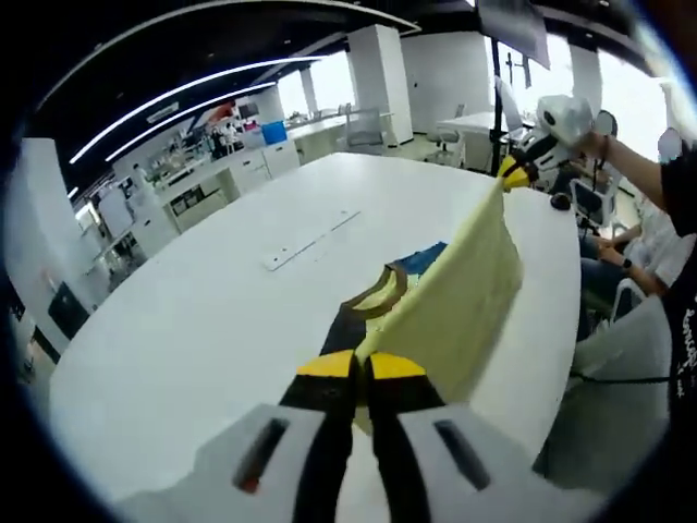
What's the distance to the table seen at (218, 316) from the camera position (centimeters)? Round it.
40 cm from the camera.

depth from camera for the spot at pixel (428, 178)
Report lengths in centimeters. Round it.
About 75 cm from the camera.

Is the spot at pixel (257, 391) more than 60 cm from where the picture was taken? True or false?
false

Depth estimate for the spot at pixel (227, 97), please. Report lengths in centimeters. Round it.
The camera is 473 cm from the spot at pixel (227, 97).

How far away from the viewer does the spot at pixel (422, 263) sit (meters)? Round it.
Roughly 0.42 m from the viewpoint.

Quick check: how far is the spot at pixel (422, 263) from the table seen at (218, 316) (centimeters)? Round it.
It comes to 42 cm.

